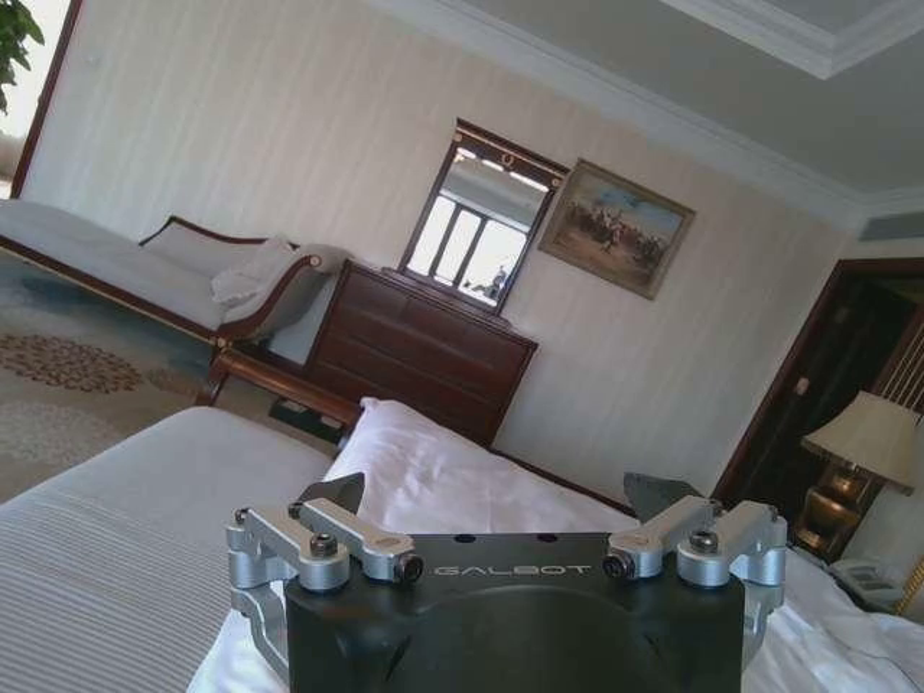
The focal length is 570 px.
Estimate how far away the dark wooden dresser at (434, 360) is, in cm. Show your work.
Real size ≈ 112.5 cm
Edge pixels: (325, 318), (515, 392)
Apparent size = √((515 − 325)² + (392 − 318)²) = 204 px
Distance = focal length × real size ÷ apparent size = 570 × 112.5 ÷ 204 = 314.3 cm
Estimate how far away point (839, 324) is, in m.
3.419
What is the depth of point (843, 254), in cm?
348.3
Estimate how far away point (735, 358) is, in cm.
362.1
